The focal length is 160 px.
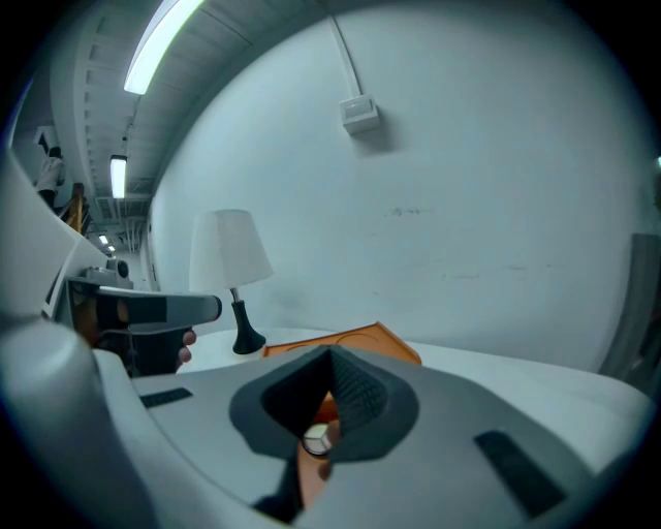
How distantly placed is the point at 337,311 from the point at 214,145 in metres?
1.00

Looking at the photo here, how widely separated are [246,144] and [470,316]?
91.9 centimetres

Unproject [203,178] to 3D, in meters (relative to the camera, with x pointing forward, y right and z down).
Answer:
(0.646, -0.702, -0.482)

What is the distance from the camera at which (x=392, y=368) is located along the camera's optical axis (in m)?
0.07

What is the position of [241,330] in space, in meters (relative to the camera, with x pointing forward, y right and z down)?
(0.375, -0.248, 0.176)

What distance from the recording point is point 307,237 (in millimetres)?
430

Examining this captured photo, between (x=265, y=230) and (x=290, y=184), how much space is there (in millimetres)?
173

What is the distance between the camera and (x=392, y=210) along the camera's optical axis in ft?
1.08

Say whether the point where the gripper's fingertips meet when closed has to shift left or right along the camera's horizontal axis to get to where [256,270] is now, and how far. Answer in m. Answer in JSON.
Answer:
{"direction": "left", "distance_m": 0.160}

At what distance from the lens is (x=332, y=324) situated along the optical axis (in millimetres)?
438

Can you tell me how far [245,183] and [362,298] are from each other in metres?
0.58

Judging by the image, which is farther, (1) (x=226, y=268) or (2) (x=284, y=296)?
(2) (x=284, y=296)

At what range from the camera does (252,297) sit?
22.55 inches

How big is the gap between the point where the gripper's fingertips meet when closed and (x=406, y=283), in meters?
0.29

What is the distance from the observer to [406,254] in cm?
33.1

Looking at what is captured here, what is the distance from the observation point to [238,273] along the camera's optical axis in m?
0.29

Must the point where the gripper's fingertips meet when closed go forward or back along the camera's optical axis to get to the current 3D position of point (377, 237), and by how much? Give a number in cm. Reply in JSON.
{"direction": "forward", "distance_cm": 24.6}

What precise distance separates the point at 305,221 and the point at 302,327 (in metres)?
0.33

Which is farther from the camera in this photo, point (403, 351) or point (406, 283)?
point (406, 283)

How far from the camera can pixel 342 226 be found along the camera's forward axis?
1.258 feet

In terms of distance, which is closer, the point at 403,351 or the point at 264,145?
the point at 403,351

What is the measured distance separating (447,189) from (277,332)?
0.60 metres

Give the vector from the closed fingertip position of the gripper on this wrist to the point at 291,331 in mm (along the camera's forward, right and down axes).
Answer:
(364, -121, 157)

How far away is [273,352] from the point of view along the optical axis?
25.6cm

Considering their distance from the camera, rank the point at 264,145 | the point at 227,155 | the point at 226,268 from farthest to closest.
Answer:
the point at 227,155 > the point at 264,145 > the point at 226,268

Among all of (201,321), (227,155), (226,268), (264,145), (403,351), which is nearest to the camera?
(201,321)

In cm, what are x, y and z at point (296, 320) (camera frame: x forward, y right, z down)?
(49.2, -11.5, 18.2)
